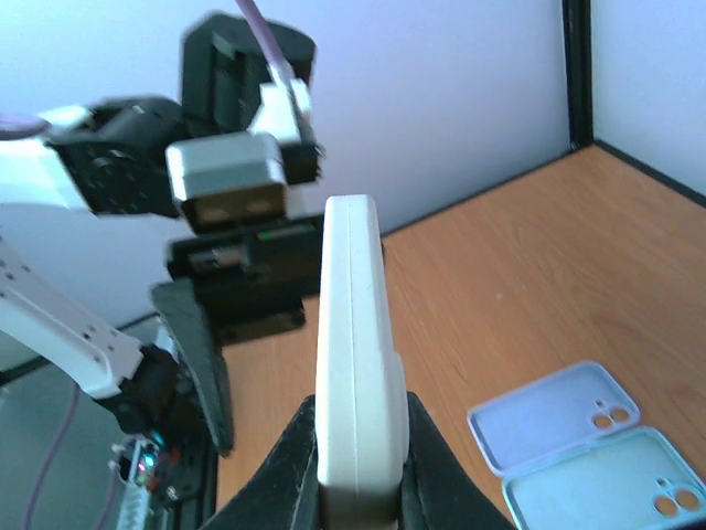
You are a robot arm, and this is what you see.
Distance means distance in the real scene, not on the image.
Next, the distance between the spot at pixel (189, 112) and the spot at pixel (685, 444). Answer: ~0.481 meters
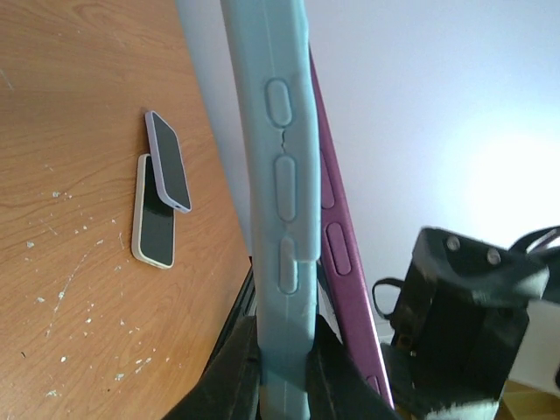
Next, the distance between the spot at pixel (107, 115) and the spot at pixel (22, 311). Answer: ~0.247 meters
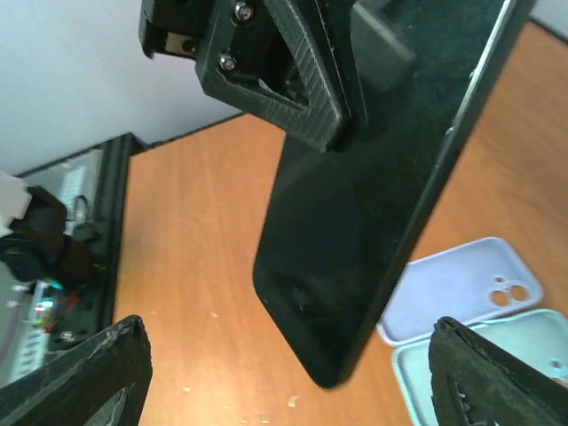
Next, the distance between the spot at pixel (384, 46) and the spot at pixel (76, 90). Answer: ~0.656 meters
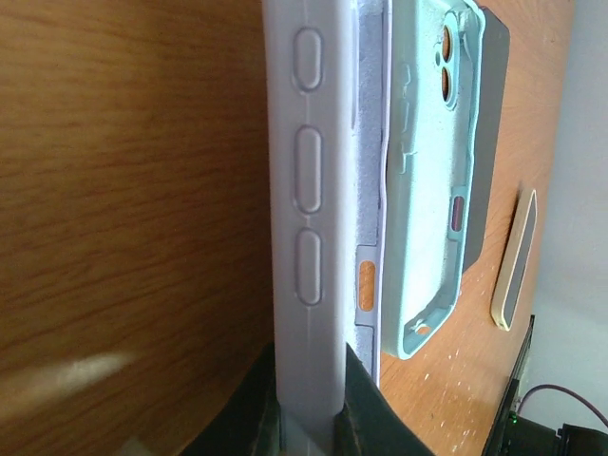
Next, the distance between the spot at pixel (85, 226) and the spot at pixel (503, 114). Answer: ~0.318 meters
